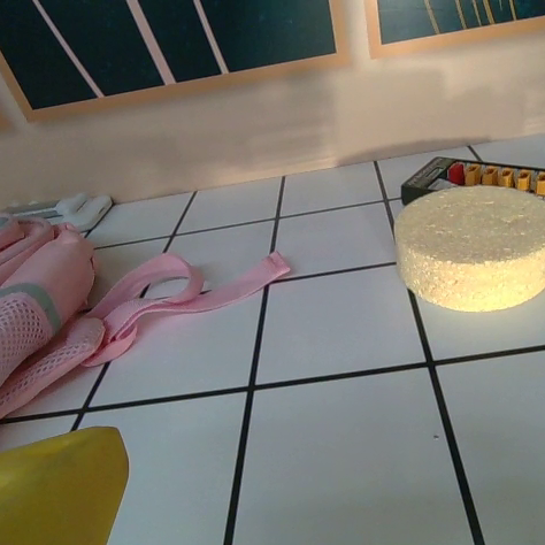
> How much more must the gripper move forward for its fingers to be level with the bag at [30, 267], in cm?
It's 18.9 cm.
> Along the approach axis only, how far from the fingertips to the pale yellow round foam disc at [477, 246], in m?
Looks like 0.181 m.
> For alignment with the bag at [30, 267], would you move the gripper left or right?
Should be left.
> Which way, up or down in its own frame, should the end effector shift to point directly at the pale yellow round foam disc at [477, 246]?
Go down.
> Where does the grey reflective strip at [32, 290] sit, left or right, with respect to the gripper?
left
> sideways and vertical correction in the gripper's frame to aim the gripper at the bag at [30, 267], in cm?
In gripper coordinates, pointing the fingers straight at the bag at [30, 267] calls for a shift of 19.5 cm left and 4.6 cm down.
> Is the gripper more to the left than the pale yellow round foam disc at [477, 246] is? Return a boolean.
true
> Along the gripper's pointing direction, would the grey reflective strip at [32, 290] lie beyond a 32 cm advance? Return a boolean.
false
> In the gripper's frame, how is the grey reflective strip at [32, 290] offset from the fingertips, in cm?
You'd move 17.8 cm left, 4.9 cm down and 16.2 cm forward.
